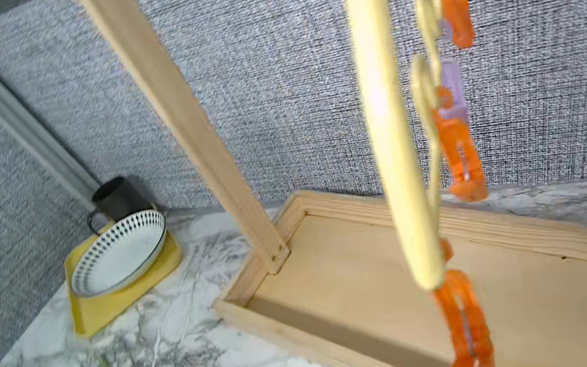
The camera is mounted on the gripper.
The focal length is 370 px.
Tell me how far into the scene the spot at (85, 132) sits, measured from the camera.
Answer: 0.86 m
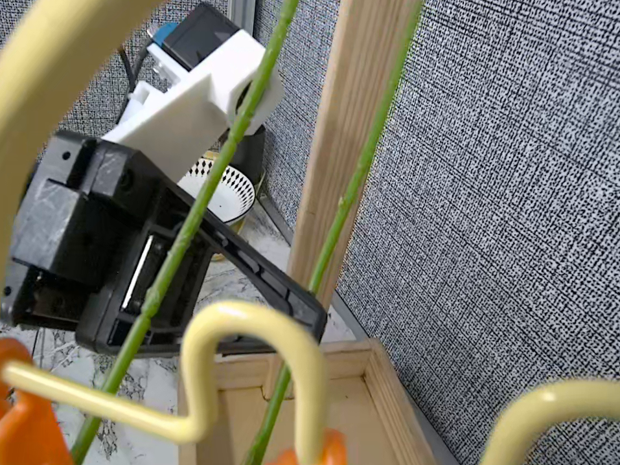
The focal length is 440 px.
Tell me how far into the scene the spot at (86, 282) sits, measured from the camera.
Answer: 0.15 m
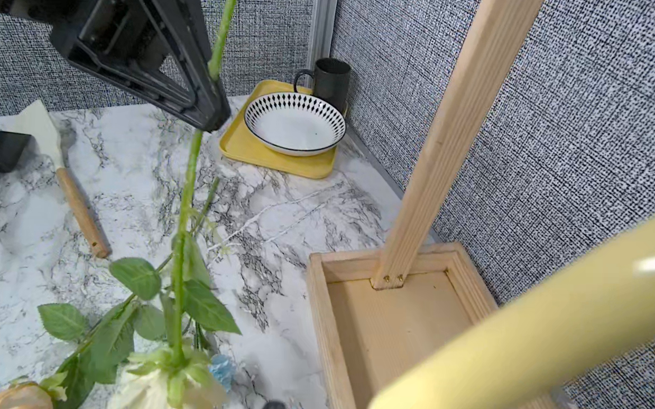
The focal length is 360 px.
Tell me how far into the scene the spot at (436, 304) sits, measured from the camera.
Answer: 0.51 m
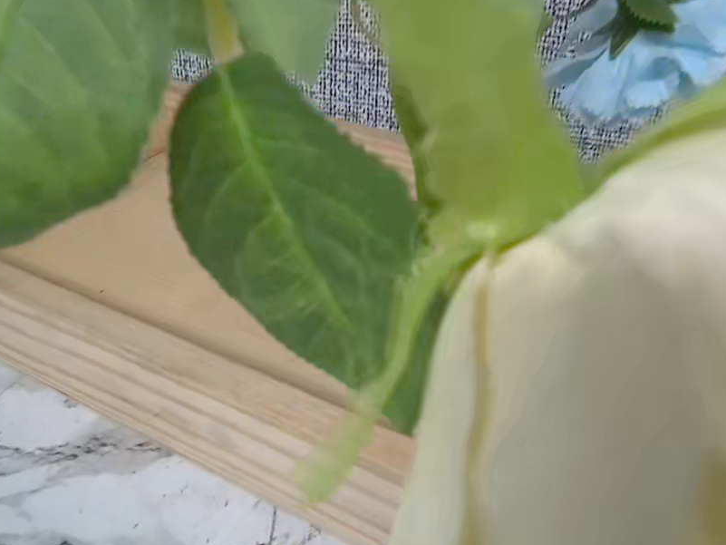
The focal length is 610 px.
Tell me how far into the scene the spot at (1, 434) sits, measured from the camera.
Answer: 0.29 m
